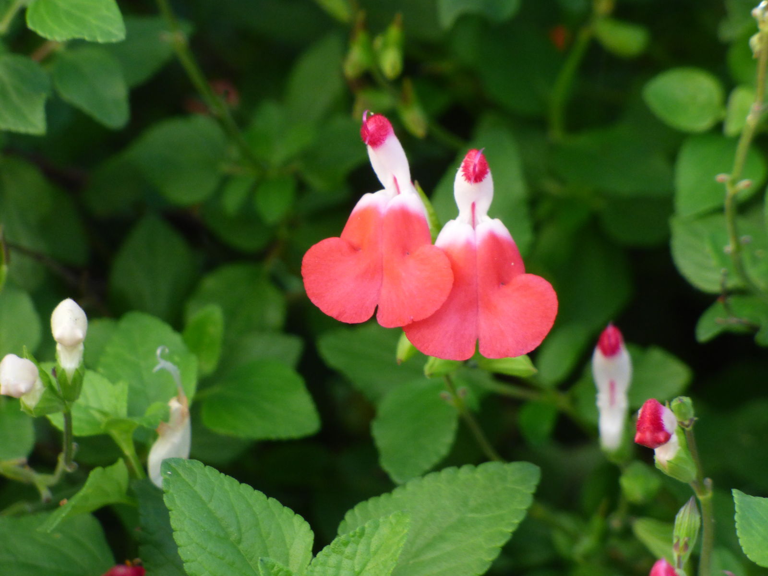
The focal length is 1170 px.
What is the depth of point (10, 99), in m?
0.165
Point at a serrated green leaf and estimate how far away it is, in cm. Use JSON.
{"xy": [261, 403], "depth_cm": 16.7}
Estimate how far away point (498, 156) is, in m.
0.176
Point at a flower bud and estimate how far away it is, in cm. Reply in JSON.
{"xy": [612, 386], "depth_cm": 16.0}
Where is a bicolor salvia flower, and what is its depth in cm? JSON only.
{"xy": [381, 247], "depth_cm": 13.8}
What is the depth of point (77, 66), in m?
0.178
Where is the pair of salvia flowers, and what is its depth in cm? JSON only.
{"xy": [426, 271], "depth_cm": 13.4}
